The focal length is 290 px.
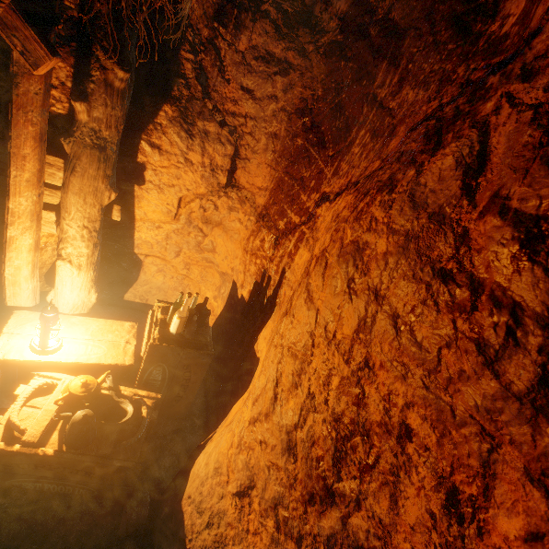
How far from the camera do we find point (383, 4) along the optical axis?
6.73ft

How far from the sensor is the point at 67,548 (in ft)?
6.66

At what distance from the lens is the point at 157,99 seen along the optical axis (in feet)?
9.18

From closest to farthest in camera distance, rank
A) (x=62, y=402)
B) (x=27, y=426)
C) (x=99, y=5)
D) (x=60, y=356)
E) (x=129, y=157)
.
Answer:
(x=99, y=5) < (x=27, y=426) < (x=62, y=402) < (x=60, y=356) < (x=129, y=157)

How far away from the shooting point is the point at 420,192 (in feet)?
3.88

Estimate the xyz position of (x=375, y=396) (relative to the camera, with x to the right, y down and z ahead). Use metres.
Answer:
(0.42, 0.51, 1.21)

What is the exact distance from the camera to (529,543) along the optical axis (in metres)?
0.74

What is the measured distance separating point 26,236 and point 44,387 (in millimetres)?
1300

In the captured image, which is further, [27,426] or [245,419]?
[27,426]

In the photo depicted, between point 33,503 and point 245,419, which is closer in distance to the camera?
point 245,419

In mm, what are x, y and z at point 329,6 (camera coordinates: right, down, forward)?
(479, -2334, 2628)

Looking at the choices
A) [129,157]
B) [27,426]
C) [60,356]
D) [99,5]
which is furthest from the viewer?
[129,157]

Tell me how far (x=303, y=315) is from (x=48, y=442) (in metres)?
2.08

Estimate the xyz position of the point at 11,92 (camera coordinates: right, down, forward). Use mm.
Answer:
(-1795, -1240, 2041)

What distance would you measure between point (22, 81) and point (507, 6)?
2.78m

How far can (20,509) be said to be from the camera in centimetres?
208

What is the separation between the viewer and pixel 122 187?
3114 mm

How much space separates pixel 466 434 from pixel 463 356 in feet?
0.80

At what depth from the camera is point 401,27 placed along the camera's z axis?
1.88m

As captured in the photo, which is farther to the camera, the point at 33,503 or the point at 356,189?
the point at 33,503

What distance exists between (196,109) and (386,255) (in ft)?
8.58

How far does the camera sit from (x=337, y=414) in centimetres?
135

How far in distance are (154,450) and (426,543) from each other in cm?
257
